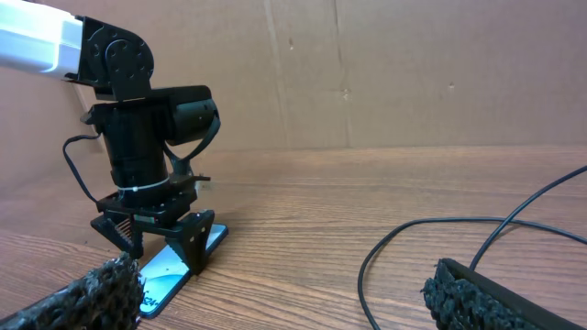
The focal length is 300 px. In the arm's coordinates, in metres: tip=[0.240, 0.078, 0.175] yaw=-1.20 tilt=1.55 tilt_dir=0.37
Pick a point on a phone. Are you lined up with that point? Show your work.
Phone: pixel (166, 274)
Going straight down, the gripper lands: below the image
Gap right in the image ≈ -0.181 m
Gap up in the image ≈ 0.191 m
Image right, in the arm's axes = (cos(yaw), sin(yaw)) = (cos(-1.20), sin(-1.20)) = (0.362, -0.932)
Image up, in the arm's axes = (-sin(yaw), cos(yaw)) = (0.932, 0.362)
Move = gap right × image right + gap up × image up = -0.181 × (0.362, -0.932) + 0.191 × (0.932, 0.362) = (0.112, 0.238) m
Goal = tip + move = (0.240, 0.078) + (0.112, 0.238) = (0.352, 0.316) m
Length of the move = √(0.112² + 0.238²) = 0.263 m
Lined up (within 0.02 m)? 0.263 ≥ 0.02, so no
